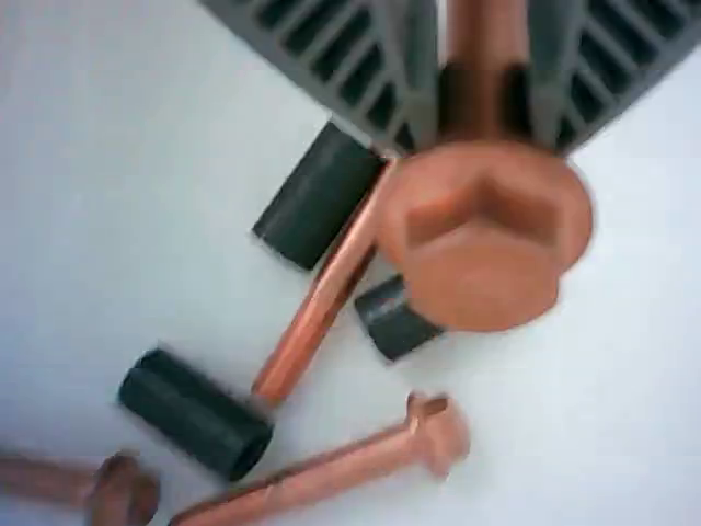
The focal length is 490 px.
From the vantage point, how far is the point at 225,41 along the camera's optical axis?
0.794 ft

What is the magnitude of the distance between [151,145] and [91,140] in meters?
0.028

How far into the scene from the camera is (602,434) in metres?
0.280

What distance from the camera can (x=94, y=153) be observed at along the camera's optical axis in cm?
24.3

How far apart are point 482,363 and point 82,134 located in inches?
9.27

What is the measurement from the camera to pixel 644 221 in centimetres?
27.0

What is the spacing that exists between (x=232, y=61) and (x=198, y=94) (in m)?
0.023

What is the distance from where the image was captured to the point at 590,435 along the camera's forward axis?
0.917ft

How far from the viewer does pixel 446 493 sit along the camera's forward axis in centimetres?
27.6

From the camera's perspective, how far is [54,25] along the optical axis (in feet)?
0.771

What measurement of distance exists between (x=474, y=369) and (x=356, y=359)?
0.065 metres

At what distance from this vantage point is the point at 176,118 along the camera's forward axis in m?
0.244

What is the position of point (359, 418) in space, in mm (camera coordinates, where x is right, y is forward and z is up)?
(5, 267, -83)

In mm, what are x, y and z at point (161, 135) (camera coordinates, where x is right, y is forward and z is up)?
(-93, 244, 63)
